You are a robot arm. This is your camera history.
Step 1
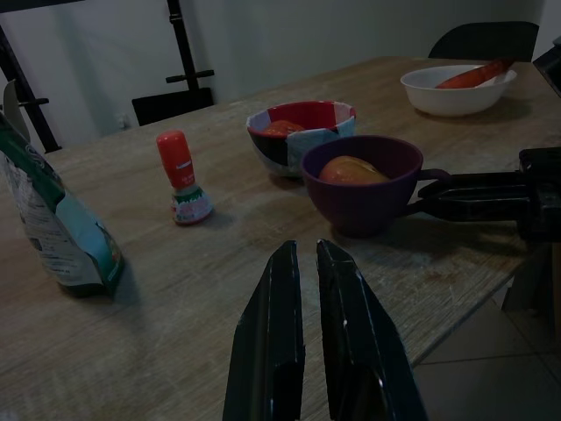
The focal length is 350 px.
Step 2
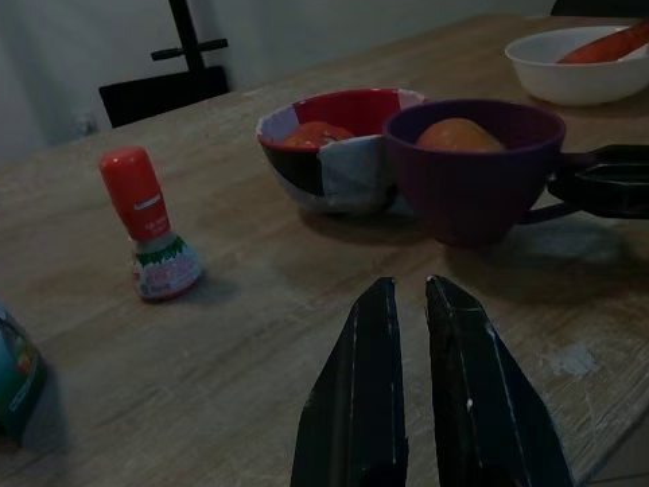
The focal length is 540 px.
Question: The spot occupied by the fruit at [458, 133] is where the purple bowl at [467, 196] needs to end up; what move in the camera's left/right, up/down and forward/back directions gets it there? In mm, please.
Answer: 1 mm left, 37 mm up and 28 mm forward.

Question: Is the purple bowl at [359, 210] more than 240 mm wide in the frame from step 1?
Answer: No.

